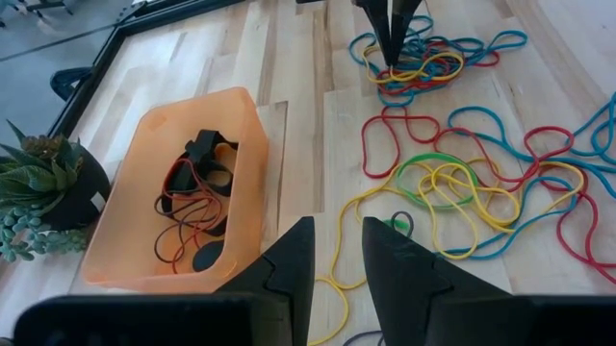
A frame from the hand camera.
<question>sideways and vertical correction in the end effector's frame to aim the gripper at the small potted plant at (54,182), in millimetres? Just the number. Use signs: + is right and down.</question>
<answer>[-256, 51]</answer>
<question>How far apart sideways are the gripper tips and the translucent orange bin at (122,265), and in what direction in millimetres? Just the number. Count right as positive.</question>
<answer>-175</answer>
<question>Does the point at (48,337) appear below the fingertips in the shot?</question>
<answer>yes</answer>
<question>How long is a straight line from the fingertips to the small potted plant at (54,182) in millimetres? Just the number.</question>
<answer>316</answer>
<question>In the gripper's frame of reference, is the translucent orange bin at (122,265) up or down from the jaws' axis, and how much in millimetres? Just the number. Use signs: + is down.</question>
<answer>111</answer>
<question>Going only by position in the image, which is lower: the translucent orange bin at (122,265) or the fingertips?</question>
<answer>the translucent orange bin at (122,265)</answer>
